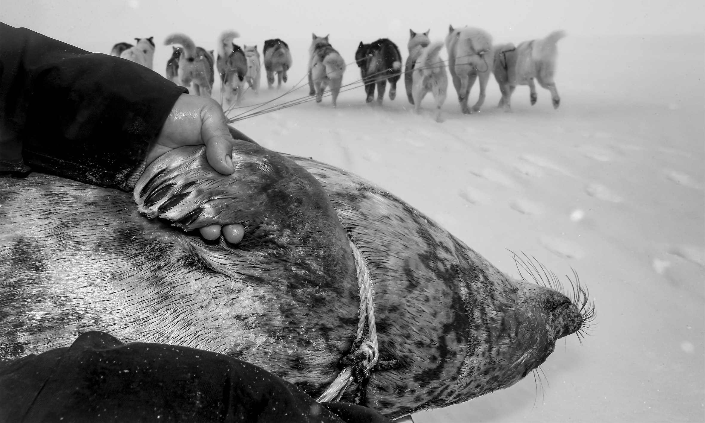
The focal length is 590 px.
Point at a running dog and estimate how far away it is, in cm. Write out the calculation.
Location: (469, 63)
Opposite edges: (467, 27), (471, 112)
Span in the image = √((471 - 467)² + (112 - 27)²) = 85 px
Actual span ≈ 68.0 cm
Depth = focal length × actual span / span in the image = 590 × 68.0 / 85 = 472.0 cm
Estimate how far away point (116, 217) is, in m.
1.230
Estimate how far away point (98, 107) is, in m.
1.251
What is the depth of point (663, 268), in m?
2.696
